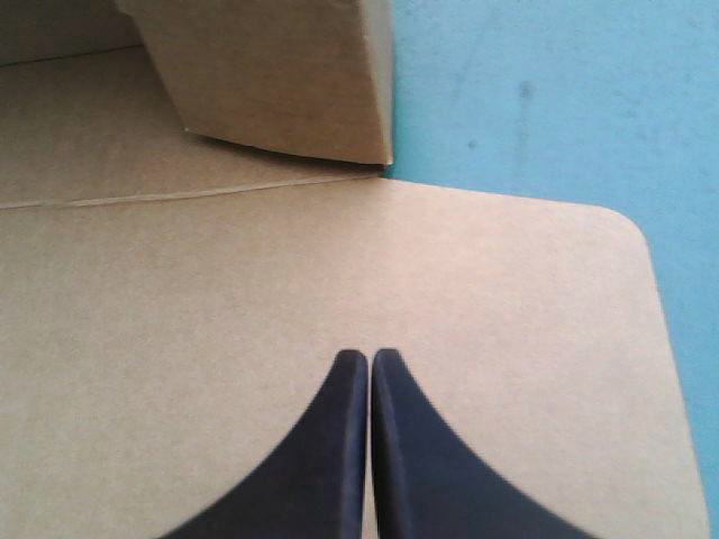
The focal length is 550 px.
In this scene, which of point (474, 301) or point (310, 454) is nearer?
point (310, 454)

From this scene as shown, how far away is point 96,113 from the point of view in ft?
0.956

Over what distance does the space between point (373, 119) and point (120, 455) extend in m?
0.157

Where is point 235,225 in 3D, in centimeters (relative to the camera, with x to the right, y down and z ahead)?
(-5.5, -0.8, 24.7)

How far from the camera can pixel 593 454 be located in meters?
0.185

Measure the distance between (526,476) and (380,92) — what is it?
0.471 ft

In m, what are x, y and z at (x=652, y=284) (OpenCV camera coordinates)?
(0.109, 0.015, 0.207)

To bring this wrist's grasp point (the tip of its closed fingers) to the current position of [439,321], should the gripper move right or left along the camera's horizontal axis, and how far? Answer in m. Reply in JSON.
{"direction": "right", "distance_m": 0.030}

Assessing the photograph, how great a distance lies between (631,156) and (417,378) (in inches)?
5.09

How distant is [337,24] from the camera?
7.04 inches

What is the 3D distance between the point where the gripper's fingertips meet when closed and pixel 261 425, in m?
0.097

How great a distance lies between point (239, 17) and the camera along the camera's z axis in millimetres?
187

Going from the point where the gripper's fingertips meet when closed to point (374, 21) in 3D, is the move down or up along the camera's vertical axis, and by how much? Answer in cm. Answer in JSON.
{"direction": "up", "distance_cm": 11.0}

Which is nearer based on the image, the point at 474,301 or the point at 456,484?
the point at 456,484

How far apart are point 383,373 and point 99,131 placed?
24.1 cm

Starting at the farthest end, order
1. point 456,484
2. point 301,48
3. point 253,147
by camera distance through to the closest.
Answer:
1. point 253,147
2. point 301,48
3. point 456,484

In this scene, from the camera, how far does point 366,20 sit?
0.179 m

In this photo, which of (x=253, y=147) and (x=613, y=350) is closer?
(x=613, y=350)

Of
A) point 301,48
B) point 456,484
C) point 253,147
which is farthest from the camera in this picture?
point 253,147

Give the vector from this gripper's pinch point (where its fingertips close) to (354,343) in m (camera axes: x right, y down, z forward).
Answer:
(-0.003, 0.006, 0.092)

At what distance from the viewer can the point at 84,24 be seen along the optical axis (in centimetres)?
29.1

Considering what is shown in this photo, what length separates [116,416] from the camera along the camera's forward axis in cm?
21.5

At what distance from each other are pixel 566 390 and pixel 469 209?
8.0 cm

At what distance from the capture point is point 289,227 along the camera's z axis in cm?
24.3

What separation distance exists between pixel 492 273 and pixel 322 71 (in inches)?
3.95

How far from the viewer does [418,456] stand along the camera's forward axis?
0.257ft

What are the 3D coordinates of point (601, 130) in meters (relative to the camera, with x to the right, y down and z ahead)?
(0.105, -0.049, 0.241)
